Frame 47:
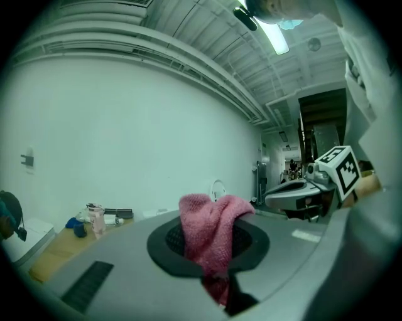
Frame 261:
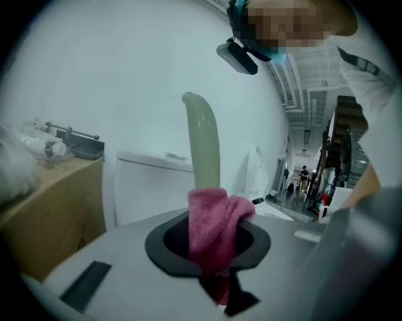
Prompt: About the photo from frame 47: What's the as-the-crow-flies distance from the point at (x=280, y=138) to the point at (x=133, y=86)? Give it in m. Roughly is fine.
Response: 5.4 m

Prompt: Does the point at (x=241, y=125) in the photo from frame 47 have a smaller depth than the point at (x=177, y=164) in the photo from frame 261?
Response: no

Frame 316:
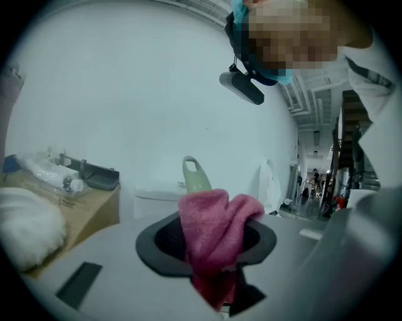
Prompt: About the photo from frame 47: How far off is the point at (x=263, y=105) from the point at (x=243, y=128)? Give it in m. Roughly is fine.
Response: 0.8 m

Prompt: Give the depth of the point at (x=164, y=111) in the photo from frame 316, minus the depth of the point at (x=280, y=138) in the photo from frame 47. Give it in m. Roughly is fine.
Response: -3.3 m

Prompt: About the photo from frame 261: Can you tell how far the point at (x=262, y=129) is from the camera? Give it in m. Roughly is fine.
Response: 1.1 m

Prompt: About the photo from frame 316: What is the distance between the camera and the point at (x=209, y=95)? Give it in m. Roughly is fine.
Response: 0.6 m

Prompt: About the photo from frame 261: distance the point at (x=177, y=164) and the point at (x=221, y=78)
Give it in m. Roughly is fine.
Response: 0.8 m

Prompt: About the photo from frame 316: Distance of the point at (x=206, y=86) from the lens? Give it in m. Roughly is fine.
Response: 0.6 m

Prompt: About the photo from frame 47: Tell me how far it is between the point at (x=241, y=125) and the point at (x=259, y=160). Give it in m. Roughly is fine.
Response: 1.3 m

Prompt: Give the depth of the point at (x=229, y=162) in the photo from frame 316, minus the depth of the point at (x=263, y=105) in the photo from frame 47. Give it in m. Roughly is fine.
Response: -1.3 m

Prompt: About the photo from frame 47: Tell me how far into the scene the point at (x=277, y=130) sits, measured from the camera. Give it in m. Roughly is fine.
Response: 2.9 m

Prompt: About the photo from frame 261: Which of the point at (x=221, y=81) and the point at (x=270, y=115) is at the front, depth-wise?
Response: the point at (x=221, y=81)

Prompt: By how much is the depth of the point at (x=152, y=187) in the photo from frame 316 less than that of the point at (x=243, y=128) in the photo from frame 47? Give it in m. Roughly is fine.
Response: 2.0 m

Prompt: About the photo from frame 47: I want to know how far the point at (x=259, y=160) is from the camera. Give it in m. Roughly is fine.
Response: 2.7 m

